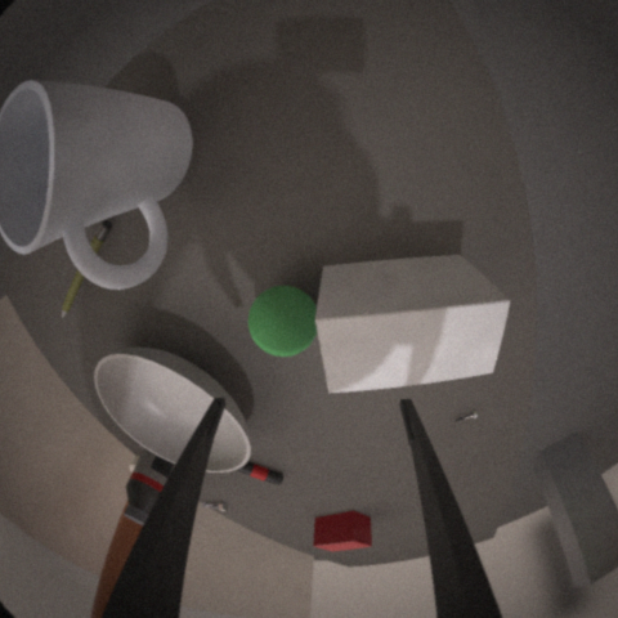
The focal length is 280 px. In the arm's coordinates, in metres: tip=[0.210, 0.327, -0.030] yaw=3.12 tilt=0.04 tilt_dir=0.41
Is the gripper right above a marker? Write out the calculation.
Marker: at (262, 473)
Where the gripper would land: (319, 332)
Error right in the image ≈ -0.069 m
Error up in the image ≈ -0.186 m
Image right, in the arm's axes = (cos(yaw), sin(yaw)) = (cos(3.12), sin(3.12)) = (-1.000, 0.022)
Image up, in the arm's axes = (-sin(yaw), cos(yaw)) = (-0.022, -1.000)
Move = error right × image right + error up × image up = -0.069 × (-1.000, 0.022) + (-0.186) × (-0.022, -1.000) = (0.073, 0.184) m
Target = tip + move = (0.210, 0.327) + (0.073, 0.184) = (0.283, 0.511) m
Length of the move = √(0.073² + 0.184²) = 0.198 m
Lined up (within 0.02 m)? 0.198 ≥ 0.02, so no
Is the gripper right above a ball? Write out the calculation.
Ball: at (282, 321)
Where the gripper would land: (319, 332)
Error right in the image ≈ -0.015 m
Error up in the image ≈ 0.031 m
Image right, in the arm's axes = (cos(yaw), sin(yaw)) = (cos(3.12), sin(3.12)) = (-1.000, 0.022)
Image up, in the arm's axes = (-sin(yaw), cos(yaw)) = (-0.022, -1.000)
Move = error right × image right + error up × image up = -0.015 × (-1.000, 0.022) + 0.031 × (-0.022, -1.000) = (0.014, -0.031) m
Target = tip + move = (0.210, 0.327) + (0.014, -0.031) = (0.224, 0.296) m
Length of the move = √(0.014² + (-0.031)²) = 0.034 m
Lined up (within 0.02 m)? 0.034 ≥ 0.02, so no
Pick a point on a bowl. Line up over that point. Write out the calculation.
Bowl: at (169, 404)
Where the gripper would land: (319, 332)
Error right in the image ≈ -0.148 m
Error up in the image ≈ -0.088 m
Image right, in the arm's axes = (cos(yaw), sin(yaw)) = (cos(3.12), sin(3.12)) = (-1.000, 0.022)
Image up, in the arm's axes = (-sin(yaw), cos(yaw)) = (-0.022, -1.000)
Move = error right × image right + error up × image up = -0.148 × (-1.000, 0.022) + (-0.088) × (-0.022, -1.000) = (0.150, 0.085) m
Target = tip + move = (0.210, 0.327) + (0.150, 0.085) = (0.360, 0.412) m
Length of the move = √(0.150² + 0.085²) = 0.172 m
Lined up to begin with (within 0.02 m)? 0.172 ≥ 0.02, so no
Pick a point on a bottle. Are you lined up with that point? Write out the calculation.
Bottle: at (146, 484)
Where the gripper would land: (319, 332)
Error right in the image ≈ -0.192 m
Error up in the image ≈ -0.168 m
Image right, in the arm's axes = (cos(yaw), sin(yaw)) = (cos(3.12), sin(3.12)) = (-1.000, 0.022)
Image up, in the arm's axes = (-sin(yaw), cos(yaw)) = (-0.022, -1.000)
Move = error right × image right + error up × image up = -0.192 × (-1.000, 0.022) + (-0.168) × (-0.022, -1.000) = (0.196, 0.164) m
Target = tip + move = (0.210, 0.327) + (0.196, 0.164) = (0.406, 0.491) m
Length of the move = √(0.196² + 0.164²) = 0.256 m
Lined up (within 0.02 m)? 0.256 ≥ 0.02, so no
